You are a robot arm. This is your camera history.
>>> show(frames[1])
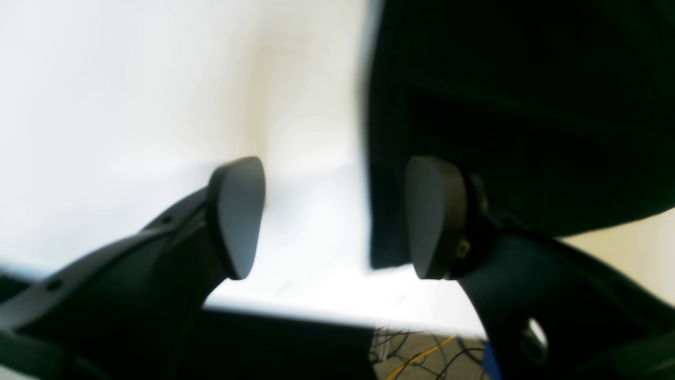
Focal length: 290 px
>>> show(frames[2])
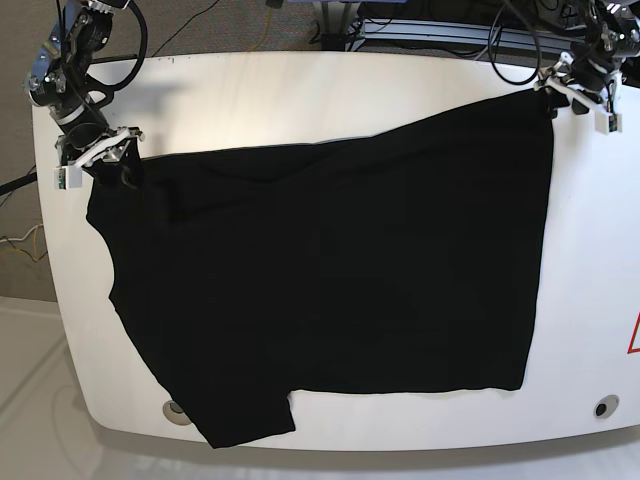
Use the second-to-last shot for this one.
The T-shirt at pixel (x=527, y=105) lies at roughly 13.9cm from the camera.
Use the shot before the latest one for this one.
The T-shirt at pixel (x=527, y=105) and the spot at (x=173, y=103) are 16.2cm apart.
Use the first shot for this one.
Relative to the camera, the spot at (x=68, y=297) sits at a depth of 5.0cm.
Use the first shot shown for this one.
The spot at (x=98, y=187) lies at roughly 11.6cm from the camera.
